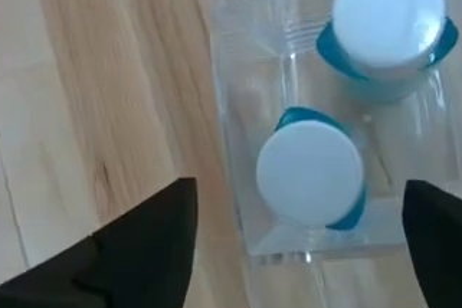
From this vantage point, how far off is the white cap seen at (308,164)? Reply in plain English. -> 9.7 cm from the camera.
Edge to edge, how wide is the white cap seen at (308,164)? Reply in plain English. -> Just about 2.2 cm.
